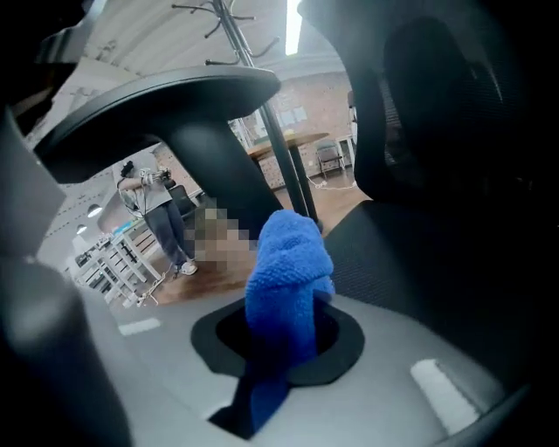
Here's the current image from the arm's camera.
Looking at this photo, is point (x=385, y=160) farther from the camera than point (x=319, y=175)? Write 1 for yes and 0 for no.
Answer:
0
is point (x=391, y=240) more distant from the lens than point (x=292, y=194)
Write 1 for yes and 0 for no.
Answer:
0
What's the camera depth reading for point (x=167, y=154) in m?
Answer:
Approx. 2.576 metres.
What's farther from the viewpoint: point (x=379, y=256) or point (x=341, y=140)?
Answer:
Point (x=341, y=140).
